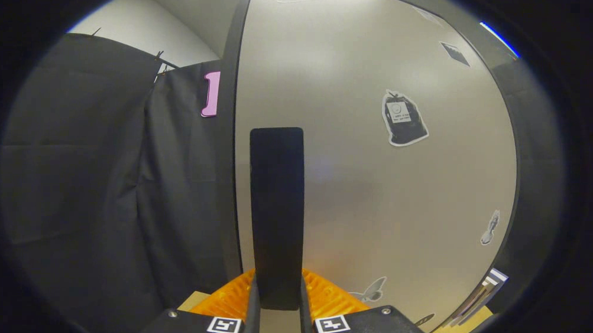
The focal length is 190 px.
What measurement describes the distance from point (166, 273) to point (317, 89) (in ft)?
3.364

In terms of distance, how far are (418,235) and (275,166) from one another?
0.142 m

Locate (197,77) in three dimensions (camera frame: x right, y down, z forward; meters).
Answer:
(-0.502, -0.553, 0.797)

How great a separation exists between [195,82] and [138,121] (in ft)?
1.230

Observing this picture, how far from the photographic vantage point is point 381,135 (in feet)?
0.450

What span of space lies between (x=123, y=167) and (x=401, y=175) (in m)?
0.980

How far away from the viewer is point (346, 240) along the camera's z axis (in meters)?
0.133

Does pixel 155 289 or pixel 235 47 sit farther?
pixel 155 289

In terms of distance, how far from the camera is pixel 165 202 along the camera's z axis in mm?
680

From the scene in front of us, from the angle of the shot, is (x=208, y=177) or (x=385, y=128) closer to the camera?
(x=385, y=128)

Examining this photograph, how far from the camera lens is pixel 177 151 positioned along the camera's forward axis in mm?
730

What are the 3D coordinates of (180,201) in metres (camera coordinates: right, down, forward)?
(-0.498, 0.164, 0.699)

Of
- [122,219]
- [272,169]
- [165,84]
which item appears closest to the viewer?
[272,169]

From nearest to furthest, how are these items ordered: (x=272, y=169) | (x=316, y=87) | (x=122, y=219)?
(x=272, y=169), (x=316, y=87), (x=122, y=219)

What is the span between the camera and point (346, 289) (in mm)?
129

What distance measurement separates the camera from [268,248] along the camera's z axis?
0.101 meters

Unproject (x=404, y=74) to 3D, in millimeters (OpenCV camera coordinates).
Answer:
(105, -104, 140)

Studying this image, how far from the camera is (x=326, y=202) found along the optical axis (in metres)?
0.135

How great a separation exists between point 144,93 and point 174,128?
1.143 feet

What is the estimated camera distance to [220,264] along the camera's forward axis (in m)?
0.676

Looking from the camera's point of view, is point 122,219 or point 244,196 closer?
point 244,196

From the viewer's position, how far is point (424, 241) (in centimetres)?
13.2
